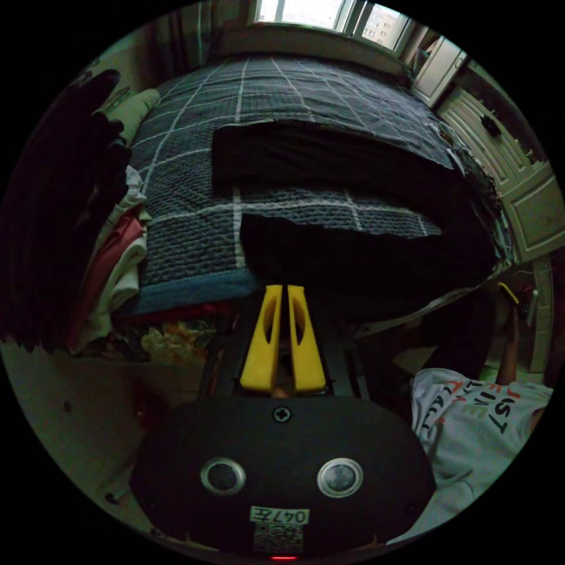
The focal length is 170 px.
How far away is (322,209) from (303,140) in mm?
232

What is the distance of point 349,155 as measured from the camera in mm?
338

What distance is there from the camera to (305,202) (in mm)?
297

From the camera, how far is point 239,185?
292 millimetres

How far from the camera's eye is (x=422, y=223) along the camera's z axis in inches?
13.46

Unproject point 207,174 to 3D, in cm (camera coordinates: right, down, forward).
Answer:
(-16.7, -24.4, 28.9)

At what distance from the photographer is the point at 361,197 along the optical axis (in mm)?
322

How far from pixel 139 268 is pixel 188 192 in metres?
0.18

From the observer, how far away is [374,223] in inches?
12.31

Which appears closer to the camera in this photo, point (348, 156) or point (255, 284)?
point (255, 284)

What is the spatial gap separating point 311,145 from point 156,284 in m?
0.47

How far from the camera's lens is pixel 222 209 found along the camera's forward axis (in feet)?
0.90

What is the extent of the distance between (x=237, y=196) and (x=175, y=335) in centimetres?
28.0

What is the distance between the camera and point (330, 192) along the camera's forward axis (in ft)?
1.02

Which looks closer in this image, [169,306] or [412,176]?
[169,306]

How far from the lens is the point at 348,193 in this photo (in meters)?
0.32

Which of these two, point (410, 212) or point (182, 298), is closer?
point (182, 298)

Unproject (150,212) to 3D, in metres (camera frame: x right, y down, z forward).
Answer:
(-0.284, -0.158, 0.265)

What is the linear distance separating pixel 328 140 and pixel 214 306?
0.49 m

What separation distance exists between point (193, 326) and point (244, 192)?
265 millimetres

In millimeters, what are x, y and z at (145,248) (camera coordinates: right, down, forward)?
(-248, -70, 231)
